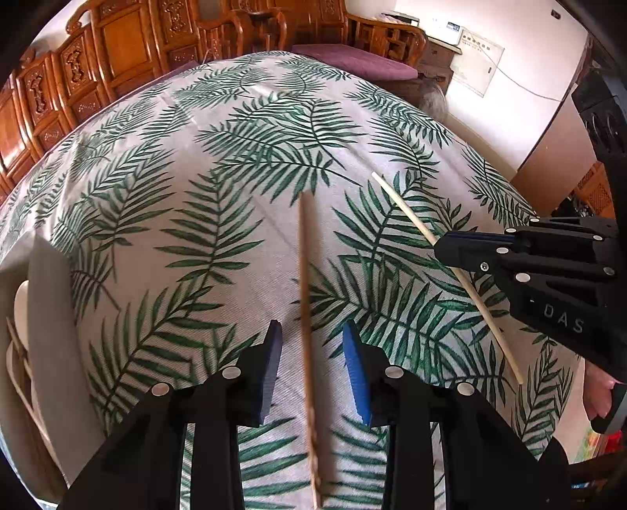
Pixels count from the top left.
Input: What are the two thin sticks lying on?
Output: They are lying on the leaf-patterned cloth.
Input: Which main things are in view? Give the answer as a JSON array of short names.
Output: ["leaf-print tablecloth", "brown stick", "light tan stick", "black grippers", "grey container", "carved wooden seating", "purple cushion"]
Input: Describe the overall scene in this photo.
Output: A black two-jawed gripper reaches over a table covered with a white cloth printed with green leaves, where two thin sticks lie. Another black gripper comes in from the right, and a grey container sits at the left edge. Carved wooden seating and a white wall are in the background.
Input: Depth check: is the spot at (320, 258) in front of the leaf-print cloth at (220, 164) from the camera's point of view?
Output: yes
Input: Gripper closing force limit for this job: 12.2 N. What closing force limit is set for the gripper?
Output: 12.2 N
